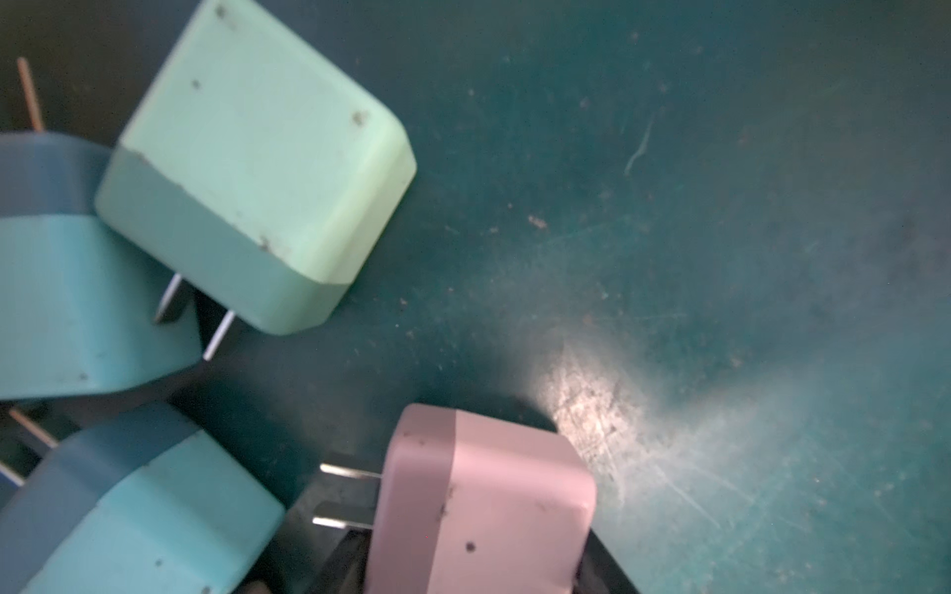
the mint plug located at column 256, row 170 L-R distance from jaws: left 4 cm
